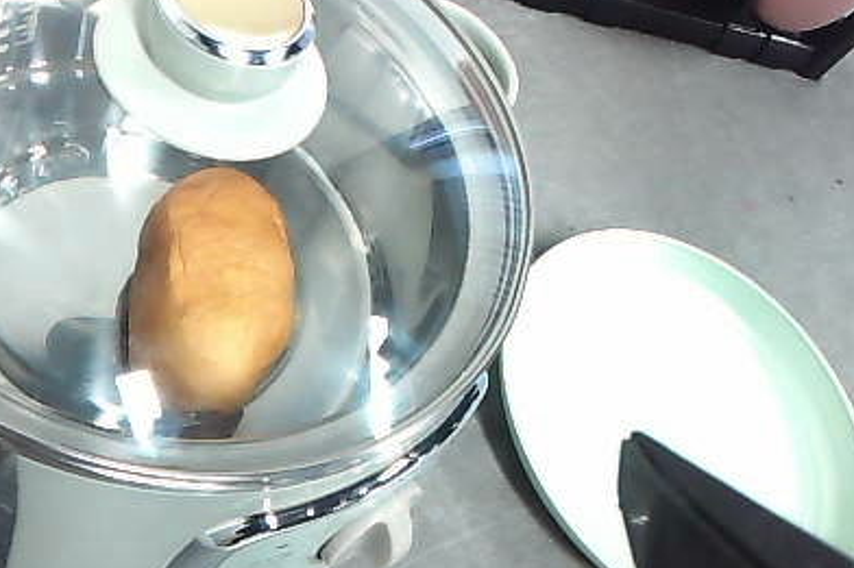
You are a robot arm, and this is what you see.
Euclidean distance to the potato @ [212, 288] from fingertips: 8.3 in
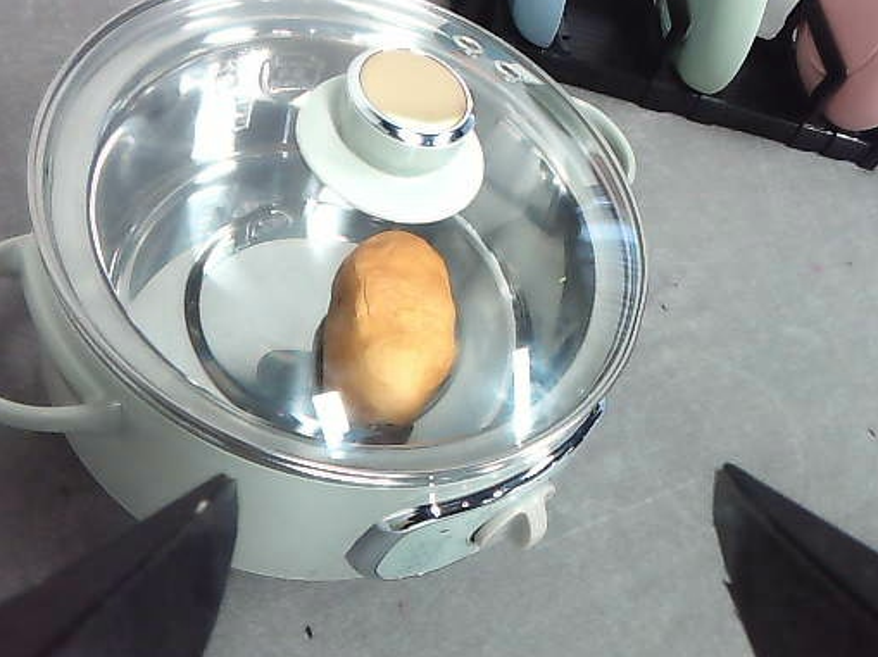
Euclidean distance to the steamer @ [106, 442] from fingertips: 8.4 in
